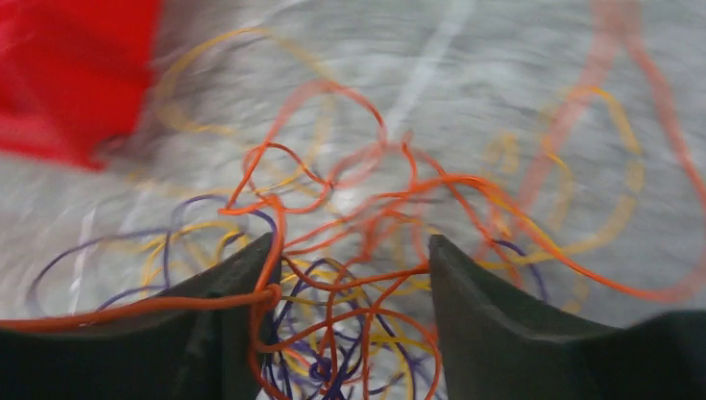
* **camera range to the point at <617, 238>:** 0.164 metres.
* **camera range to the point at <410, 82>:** 0.196 metres.
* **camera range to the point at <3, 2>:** 0.166 metres.
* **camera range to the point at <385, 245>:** 0.193 metres.
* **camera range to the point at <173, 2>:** 0.242 metres.
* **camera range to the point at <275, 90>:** 0.217 metres.
